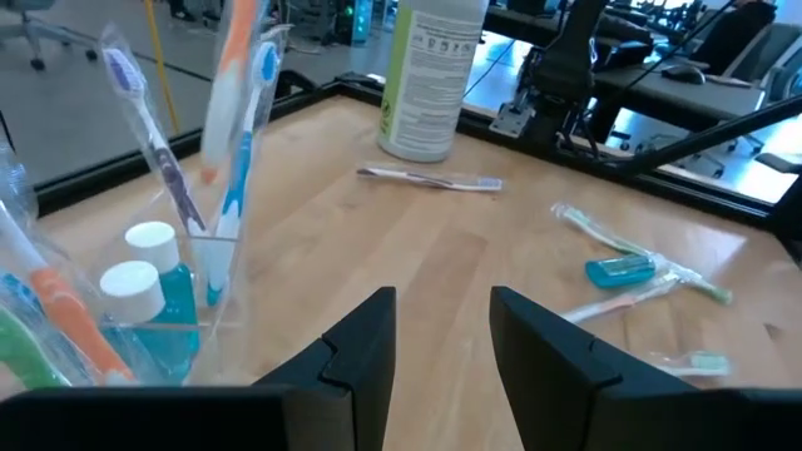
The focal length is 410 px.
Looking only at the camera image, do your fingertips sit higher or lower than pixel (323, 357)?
higher
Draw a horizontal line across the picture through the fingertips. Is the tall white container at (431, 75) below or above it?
above
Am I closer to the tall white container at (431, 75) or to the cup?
cup
